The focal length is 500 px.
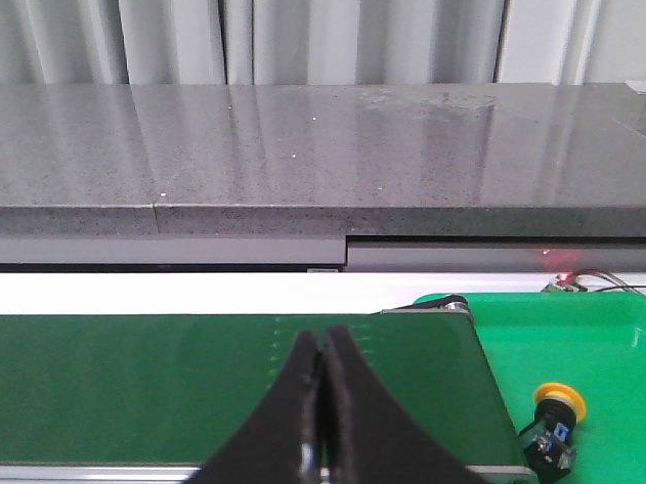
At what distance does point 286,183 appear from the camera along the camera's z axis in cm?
62.7

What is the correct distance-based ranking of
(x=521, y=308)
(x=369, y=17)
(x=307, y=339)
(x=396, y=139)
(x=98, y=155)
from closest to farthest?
(x=307, y=339)
(x=521, y=308)
(x=98, y=155)
(x=396, y=139)
(x=369, y=17)

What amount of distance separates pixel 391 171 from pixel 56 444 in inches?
18.75

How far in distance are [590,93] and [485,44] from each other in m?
0.238

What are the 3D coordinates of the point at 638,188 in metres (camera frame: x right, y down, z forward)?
(0.375, -0.064, 0.608)

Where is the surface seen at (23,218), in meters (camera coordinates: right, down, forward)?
(-0.344, -0.027, 0.579)

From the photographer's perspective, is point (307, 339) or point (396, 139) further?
point (396, 139)

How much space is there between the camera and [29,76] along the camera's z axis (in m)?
1.152

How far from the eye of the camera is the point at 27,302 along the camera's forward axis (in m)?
0.565

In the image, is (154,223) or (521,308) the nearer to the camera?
(521,308)

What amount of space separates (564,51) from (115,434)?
111.4 cm

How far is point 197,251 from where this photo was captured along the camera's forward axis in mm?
619

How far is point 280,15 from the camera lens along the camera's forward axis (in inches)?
42.82

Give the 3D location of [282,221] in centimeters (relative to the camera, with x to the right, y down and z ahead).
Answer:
(-4.7, -2.4, 58.1)

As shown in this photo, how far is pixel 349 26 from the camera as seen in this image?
108.6 cm

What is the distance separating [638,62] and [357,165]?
2.610ft

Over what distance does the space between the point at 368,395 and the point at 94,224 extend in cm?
56.9

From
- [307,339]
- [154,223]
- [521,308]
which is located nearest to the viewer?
[307,339]

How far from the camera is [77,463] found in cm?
31.9

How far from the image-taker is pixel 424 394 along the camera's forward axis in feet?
1.203

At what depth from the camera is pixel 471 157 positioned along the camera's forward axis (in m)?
0.704

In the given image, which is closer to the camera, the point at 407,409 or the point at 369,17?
the point at 407,409

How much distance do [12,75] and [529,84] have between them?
1.156 meters
